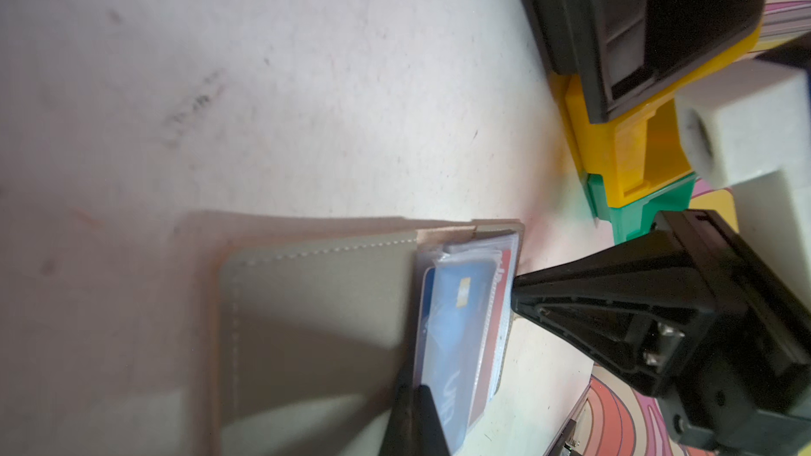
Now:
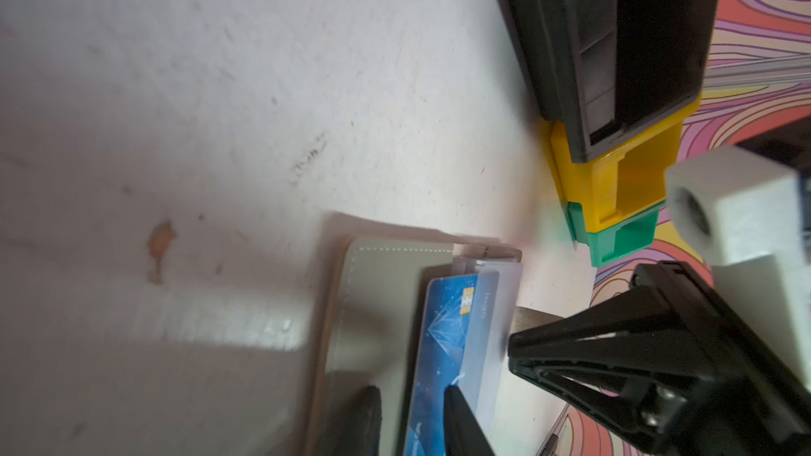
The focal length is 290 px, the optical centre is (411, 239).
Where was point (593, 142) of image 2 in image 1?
[616, 96]
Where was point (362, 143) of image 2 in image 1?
[286, 89]
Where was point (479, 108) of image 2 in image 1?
[467, 53]
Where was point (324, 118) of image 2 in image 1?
[215, 50]
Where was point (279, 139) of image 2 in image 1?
[135, 77]
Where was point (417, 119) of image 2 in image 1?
[373, 61]
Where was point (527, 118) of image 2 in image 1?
[535, 71]
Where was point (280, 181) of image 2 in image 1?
[148, 140]
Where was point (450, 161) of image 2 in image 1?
[427, 120]
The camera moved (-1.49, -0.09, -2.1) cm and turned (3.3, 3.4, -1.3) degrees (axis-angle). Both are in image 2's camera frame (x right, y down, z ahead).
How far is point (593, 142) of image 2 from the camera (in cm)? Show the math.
Match in image 1: (616, 96)
Lens distortion: small, but non-square pixels can throw off triangulation
Depth ≈ 16.7 cm
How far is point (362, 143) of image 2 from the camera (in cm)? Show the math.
Match in image 1: (286, 89)
Lens distortion: small, but non-square pixels can throw off triangulation
Depth ≈ 8.0 cm
